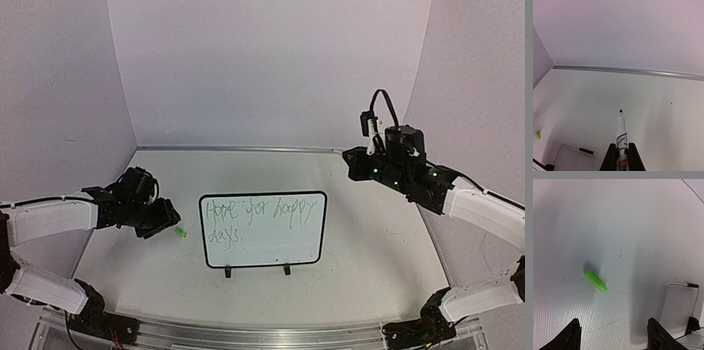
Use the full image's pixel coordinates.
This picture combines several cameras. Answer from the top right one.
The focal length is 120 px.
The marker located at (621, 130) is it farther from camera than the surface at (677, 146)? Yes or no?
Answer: no
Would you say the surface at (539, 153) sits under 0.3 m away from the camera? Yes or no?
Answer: no
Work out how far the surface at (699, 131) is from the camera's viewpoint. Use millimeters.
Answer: 320 mm
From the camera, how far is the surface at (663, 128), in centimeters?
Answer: 36.5 cm
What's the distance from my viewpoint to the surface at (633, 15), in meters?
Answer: 0.421 m
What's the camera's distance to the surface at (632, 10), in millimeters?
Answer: 407 mm
